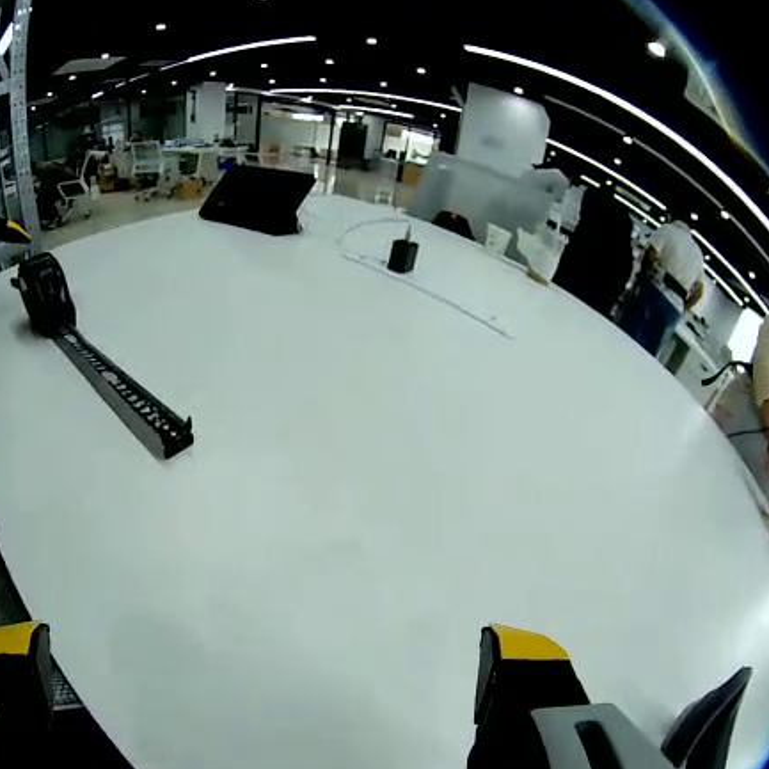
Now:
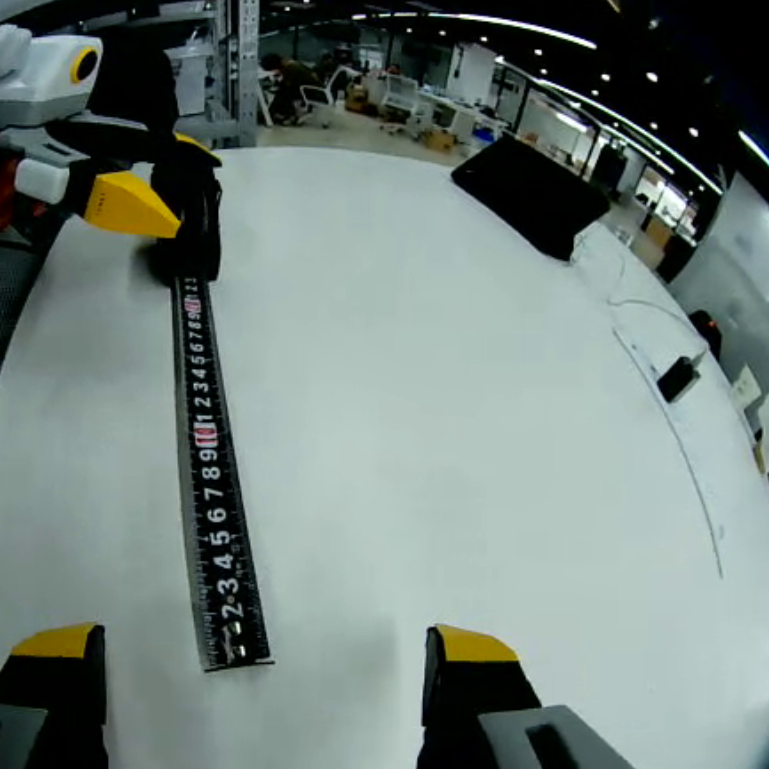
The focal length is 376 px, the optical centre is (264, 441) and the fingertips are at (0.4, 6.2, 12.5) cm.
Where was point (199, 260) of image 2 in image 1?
[60, 316]
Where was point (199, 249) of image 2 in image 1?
[60, 310]
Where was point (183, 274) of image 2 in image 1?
[56, 326]
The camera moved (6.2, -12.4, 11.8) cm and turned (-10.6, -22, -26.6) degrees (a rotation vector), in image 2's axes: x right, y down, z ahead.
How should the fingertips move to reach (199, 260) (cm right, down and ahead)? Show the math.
Same point in image 1: (60, 316)
Lens distortion: too large to triangulate
Estimated depth ~ 23.2 cm
Right of the camera ~ -4.4 cm
Down from the camera ~ -12.3 cm
From the fingertips = (right, down, depth) - fingertips = (-4.4, -12.3, 23.2) - (0.4, 6.2, 12.5) = (-4.8, -18.5, 10.7) cm
Is that point where the fingertips would close? no
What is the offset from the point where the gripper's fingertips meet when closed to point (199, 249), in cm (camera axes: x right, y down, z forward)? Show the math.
Same point in image 1: (60, 310)
Lens distortion: too large to triangulate
Estimated depth ~ 22.8 cm
Right of the camera ~ -4.4 cm
Down from the camera ~ -12.9 cm
From the fingertips = (right, down, depth) - fingertips = (-4.4, -12.9, 22.8) - (0.4, 6.2, 12.5) = (-4.8, -19.1, 10.3) cm
Is that point where the fingertips would close? no
